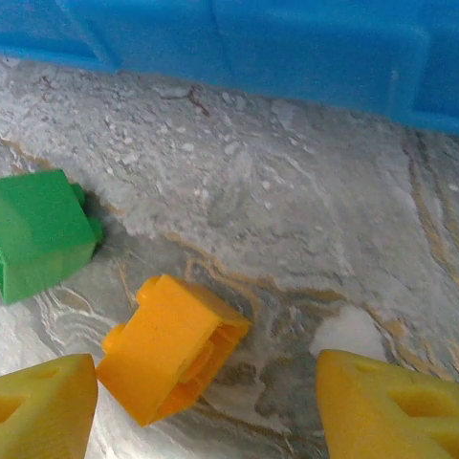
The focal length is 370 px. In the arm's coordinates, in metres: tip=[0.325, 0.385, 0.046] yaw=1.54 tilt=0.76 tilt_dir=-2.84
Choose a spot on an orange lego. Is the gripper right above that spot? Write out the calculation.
Orange lego: pixel (170, 347)
Spot straight below the gripper: (222, 365)
Gap right in the image ≈ -0.007 m
Gap up in the image ≈ 0.006 m
Image right, in the arm's axes = (cos(yaw), sin(yaw)) = (cos(1.54), sin(1.54)) = (0.031, 1.000)
Image up, in the arm's axes = (-sin(yaw), cos(yaw)) = (-1.000, 0.031)
Move = gap right × image right + gap up × image up = -0.007 × (0.031, 1.000) + 0.006 × (-1.000, 0.031) = (-0.006, -0.007) m
Target = tip + move = (0.325, 0.385) + (-0.006, -0.007) = (0.319, 0.378) m
Length of the move = √((-0.006)² + (-0.007)²) = 0.009 m
Lined up (within 0.02 m)? 0.009 < 0.02, so yes
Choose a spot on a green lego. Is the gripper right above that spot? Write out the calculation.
Green lego: pixel (34, 232)
Spot straight below the gripper: (222, 365)
Gap right in the image ≈ -0.053 m
Gap up in the image ≈ 0.039 m
Image right, in the arm's axes = (cos(yaw), sin(yaw)) = (cos(1.54), sin(1.54)) = (0.031, 1.000)
Image up, in the arm's axes = (-sin(yaw), cos(yaw)) = (-1.000, 0.031)
Move = gap right × image right + gap up × image up = -0.053 × (0.031, 1.000) + 0.039 × (-1.000, 0.031) = (-0.041, -0.052) m
Target = tip + move = (0.325, 0.385) + (-0.041, -0.052) = (0.284, 0.333) m
Length of the move = √((-0.041)² + (-0.052)²) = 0.066 m
Lined up (within 0.02 m)? 0.066 ≥ 0.02, so no
